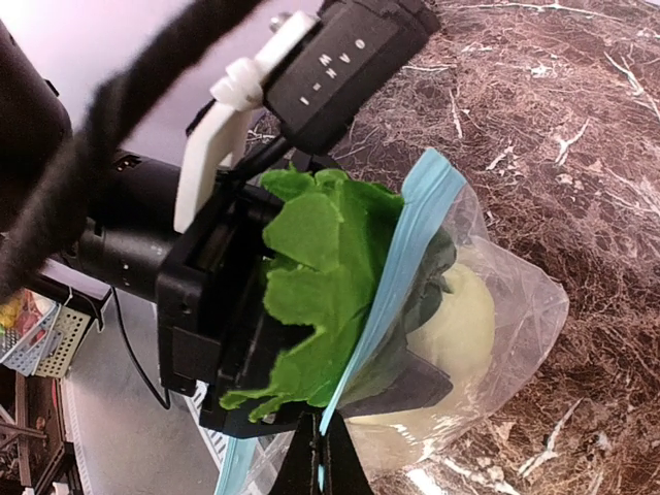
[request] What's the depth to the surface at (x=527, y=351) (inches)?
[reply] 8.9
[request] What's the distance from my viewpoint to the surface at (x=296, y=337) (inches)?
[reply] 3.3
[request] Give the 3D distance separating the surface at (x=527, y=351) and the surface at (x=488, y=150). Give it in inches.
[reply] 8.0
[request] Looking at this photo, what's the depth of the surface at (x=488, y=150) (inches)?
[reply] 12.8
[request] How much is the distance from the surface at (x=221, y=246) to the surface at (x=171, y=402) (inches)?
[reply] 16.1
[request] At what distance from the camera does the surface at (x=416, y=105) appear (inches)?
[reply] 16.0
